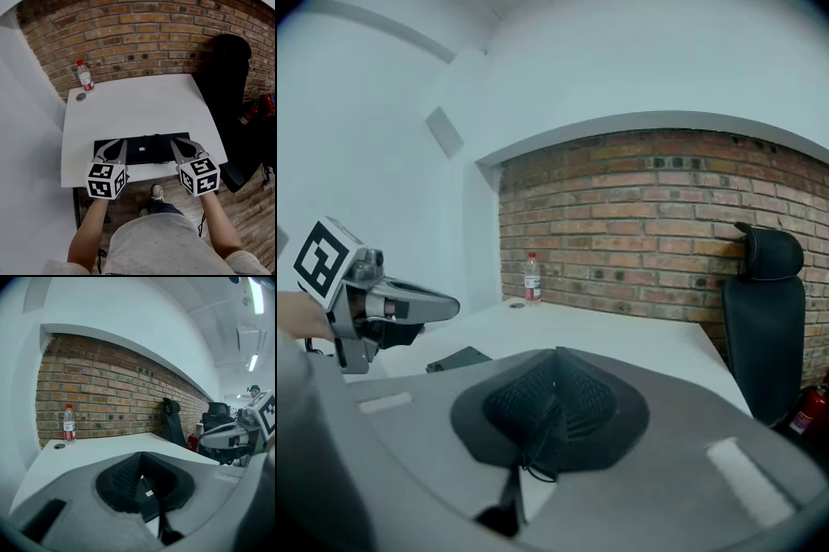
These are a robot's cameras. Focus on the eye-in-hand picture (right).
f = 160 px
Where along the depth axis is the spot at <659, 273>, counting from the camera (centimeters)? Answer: 50 centimeters
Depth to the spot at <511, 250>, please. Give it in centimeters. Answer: 78 centimeters
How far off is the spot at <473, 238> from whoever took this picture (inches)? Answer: 27 inches
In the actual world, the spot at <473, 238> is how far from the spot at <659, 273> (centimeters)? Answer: 77 centimeters
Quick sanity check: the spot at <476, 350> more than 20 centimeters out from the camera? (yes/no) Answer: yes
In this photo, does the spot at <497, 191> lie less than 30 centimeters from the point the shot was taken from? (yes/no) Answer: no
